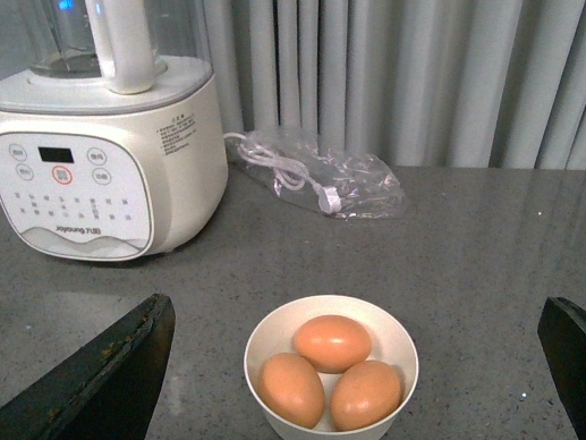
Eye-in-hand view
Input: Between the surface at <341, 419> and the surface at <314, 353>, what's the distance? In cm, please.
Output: 5.3
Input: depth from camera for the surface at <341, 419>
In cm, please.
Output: 28.5
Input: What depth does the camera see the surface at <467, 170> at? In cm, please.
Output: 65.0
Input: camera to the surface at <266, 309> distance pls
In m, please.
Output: 0.416
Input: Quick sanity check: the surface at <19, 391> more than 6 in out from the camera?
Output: Yes
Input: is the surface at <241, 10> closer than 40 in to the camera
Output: Yes
